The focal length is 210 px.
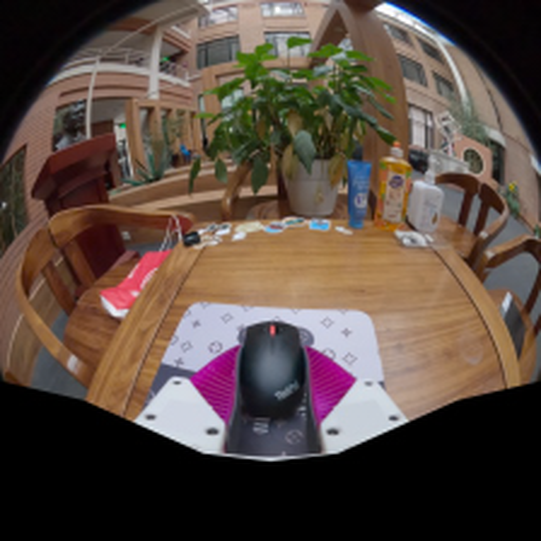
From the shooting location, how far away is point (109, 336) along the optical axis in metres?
0.44

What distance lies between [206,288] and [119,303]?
345 mm

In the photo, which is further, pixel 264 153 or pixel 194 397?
pixel 264 153

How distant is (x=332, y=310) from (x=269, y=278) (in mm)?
114

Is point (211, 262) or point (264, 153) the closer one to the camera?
point (211, 262)

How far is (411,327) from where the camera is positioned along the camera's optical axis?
23.1cm

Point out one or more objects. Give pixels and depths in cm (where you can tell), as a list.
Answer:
- black computer mouse (271, 368): 12.5 cm
- blue bottle (358, 192): 42.5 cm
- orange bottle (392, 184): 39.3 cm
- wooden chair (54, 271)
- wooden table (411, 303): 26.5 cm
- potted plant (305, 126)

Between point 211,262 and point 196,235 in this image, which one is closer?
point 211,262

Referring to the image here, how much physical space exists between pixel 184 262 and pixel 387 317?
370 millimetres

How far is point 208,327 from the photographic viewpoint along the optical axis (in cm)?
26.0

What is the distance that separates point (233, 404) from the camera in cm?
8.5

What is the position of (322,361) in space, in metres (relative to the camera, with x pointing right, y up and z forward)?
(0.034, -0.061, 0.129)

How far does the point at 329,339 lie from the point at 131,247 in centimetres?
221.4

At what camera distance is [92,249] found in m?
1.04

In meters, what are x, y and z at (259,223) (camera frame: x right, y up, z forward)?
(-0.028, 0.116, 0.521)

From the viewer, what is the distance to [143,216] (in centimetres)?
66.6

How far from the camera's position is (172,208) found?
4.990ft

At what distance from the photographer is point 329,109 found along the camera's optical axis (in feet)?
1.90
